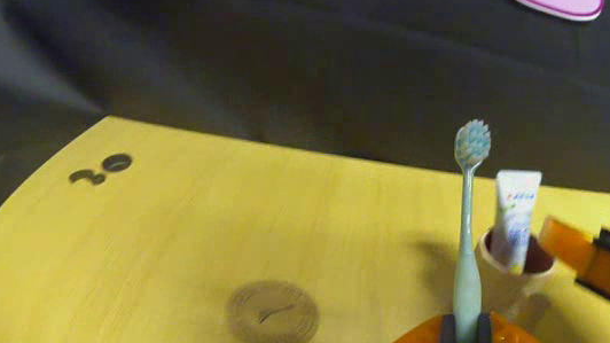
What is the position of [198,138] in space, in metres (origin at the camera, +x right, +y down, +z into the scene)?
(-0.186, -0.059, 0.612)

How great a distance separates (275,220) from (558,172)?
0.46 m

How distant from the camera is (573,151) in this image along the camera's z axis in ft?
1.52

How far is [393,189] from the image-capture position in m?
0.52

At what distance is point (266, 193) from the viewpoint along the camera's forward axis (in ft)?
1.65

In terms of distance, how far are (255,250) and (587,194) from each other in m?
0.55

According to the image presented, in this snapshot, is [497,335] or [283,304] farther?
[283,304]

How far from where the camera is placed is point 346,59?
0.46 m

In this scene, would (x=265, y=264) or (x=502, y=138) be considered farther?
(x=502, y=138)

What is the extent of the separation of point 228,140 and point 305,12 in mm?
278

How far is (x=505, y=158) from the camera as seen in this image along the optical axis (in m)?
0.52

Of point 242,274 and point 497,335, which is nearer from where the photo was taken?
point 497,335

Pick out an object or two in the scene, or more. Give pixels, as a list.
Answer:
- toothbrush (468, 231)

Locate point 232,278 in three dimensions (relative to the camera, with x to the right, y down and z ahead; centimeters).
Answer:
(-8.4, 12.0, 36.5)

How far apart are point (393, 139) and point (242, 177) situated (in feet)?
0.77

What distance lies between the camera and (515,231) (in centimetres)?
30.8

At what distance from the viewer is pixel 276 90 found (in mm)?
514

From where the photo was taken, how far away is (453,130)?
509mm
